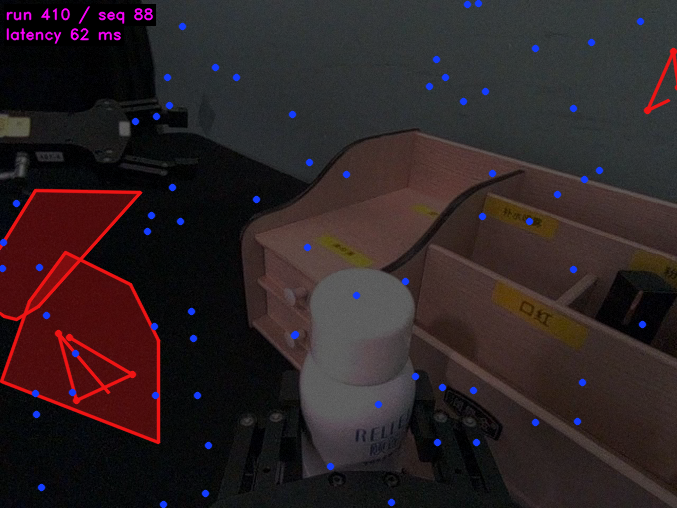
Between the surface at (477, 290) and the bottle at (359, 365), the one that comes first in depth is the bottle at (359, 365).
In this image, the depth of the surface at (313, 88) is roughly 568 millimetres.
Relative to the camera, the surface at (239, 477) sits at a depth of 113 millimetres.
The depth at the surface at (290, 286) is 297 millimetres.
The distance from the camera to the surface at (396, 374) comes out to 130 millimetres.
